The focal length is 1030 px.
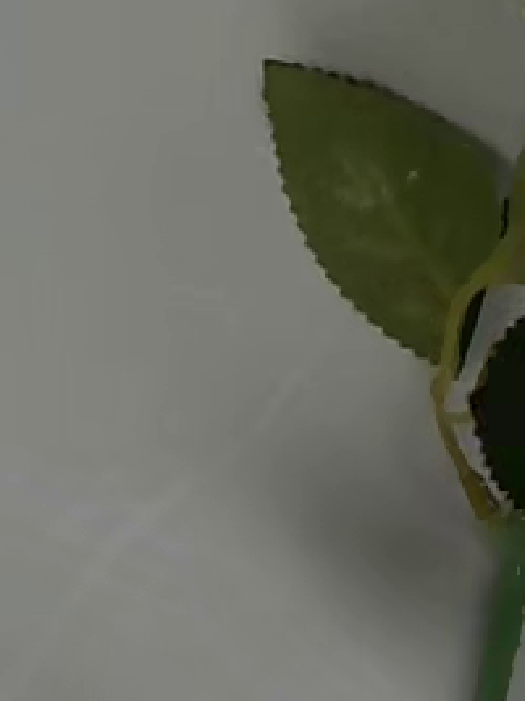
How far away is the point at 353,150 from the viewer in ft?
0.56

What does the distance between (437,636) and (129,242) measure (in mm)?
87

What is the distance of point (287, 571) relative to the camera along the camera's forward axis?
185 millimetres

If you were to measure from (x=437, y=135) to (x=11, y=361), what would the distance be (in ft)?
0.28

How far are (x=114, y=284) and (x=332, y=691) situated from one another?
3.23 inches

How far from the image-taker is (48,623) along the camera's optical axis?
0.19 m

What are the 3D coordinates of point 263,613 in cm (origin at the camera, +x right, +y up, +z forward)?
(0.0, -4.7, 18.7)

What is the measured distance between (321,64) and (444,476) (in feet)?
0.24

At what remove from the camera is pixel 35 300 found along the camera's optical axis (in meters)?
0.18

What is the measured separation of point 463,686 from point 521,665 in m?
0.01

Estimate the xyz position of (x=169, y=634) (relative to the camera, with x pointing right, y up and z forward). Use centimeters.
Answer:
(-1.7, -5.1, 19.0)

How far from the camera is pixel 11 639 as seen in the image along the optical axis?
0.642 ft

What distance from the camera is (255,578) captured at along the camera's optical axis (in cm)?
18.6

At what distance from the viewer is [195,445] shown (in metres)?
0.18

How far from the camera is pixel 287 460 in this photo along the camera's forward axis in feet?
0.60

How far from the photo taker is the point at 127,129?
0.584 feet

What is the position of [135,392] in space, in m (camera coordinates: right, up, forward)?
(-0.022, -0.007, 0.185)

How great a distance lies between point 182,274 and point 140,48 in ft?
0.13
